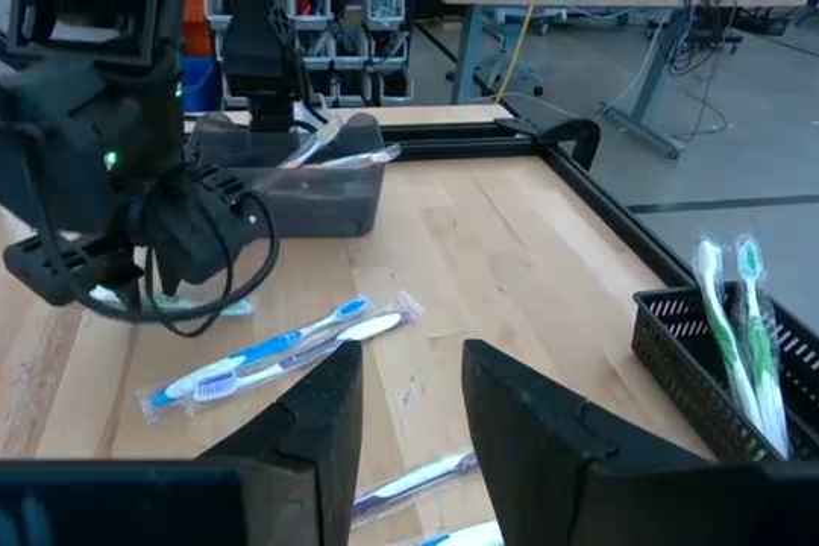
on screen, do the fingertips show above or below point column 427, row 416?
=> above
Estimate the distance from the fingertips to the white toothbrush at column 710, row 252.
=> roughly 397mm
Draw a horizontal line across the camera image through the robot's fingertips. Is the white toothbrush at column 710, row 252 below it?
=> no
